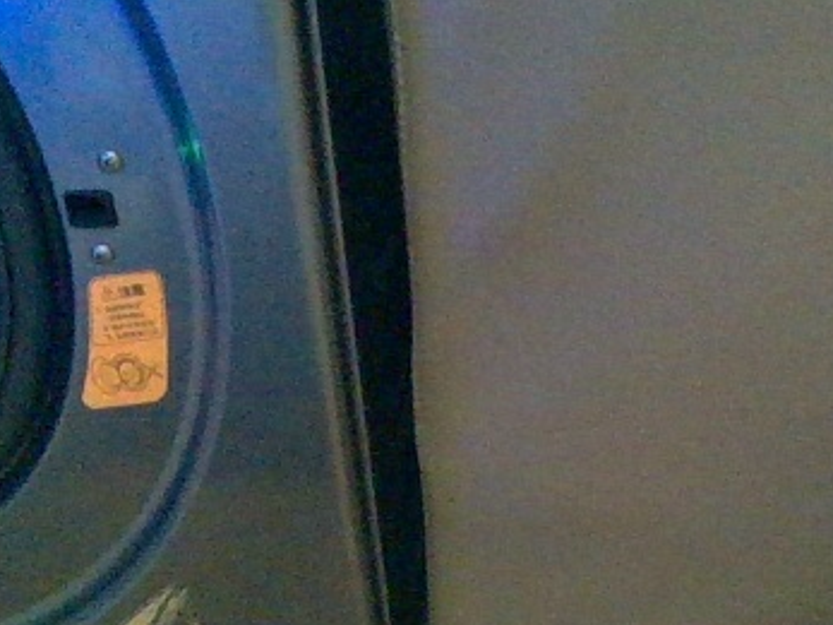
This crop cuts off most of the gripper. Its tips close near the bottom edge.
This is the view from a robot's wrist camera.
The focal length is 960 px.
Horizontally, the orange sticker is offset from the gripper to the left.
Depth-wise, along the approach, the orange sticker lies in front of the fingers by 282mm.
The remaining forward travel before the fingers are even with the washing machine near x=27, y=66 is 278mm.
